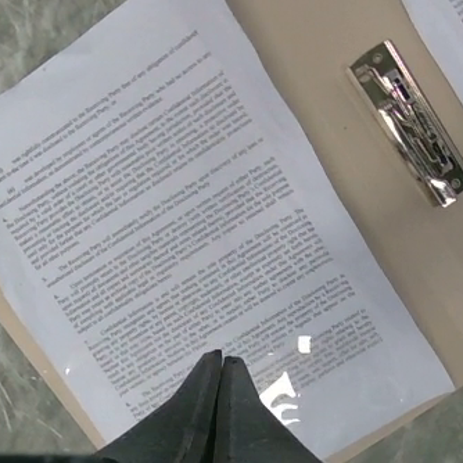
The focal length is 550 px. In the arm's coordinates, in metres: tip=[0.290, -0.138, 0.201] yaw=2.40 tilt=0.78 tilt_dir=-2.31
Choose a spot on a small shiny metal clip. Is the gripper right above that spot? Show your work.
Small shiny metal clip: pixel (384, 81)
Spot straight below the gripper: (241, 299)
Offset right in the image ≈ 0.084 m
Offset up in the image ≈ 0.131 m
Image right, in the arm's axes = (cos(yaw), sin(yaw)) = (cos(2.40), sin(2.40)) = (-0.737, 0.675)
Image up, in the arm's axes = (-sin(yaw), cos(yaw)) = (-0.675, -0.737)
Move = offset right × image right + offset up × image up = 0.084 × (-0.737, 0.675) + 0.131 × (-0.675, -0.737) = (-0.150, -0.040) m
Goal = tip + move = (0.290, -0.138) + (-0.150, -0.040) = (0.140, -0.178) m
Distance to move = √((-0.150)² + (-0.040)²) = 0.155 m
Lined up (within 0.02 m)? 0.155 ≥ 0.02, so no
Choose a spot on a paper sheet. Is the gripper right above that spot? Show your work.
Paper sheet: pixel (147, 205)
Spot straight below the gripper: (241, 299)
Offset right in the image ≈ -0.057 m
Offset up in the image ≈ 0.058 m
Image right, in the arm's axes = (cos(yaw), sin(yaw)) = (cos(2.40), sin(2.40)) = (-0.737, 0.675)
Image up, in the arm's axes = (-sin(yaw), cos(yaw)) = (-0.675, -0.737)
Move = offset right × image right + offset up × image up = -0.057 × (-0.737, 0.675) + 0.058 × (-0.675, -0.737) = (0.003, -0.081) m
Goal = tip + move = (0.290, -0.138) + (0.003, -0.081) = (0.293, -0.219) m
Distance to move = √(0.003² + (-0.081)²) = 0.081 m
Lined up (within 0.02 m)? 0.081 ≥ 0.02, so no
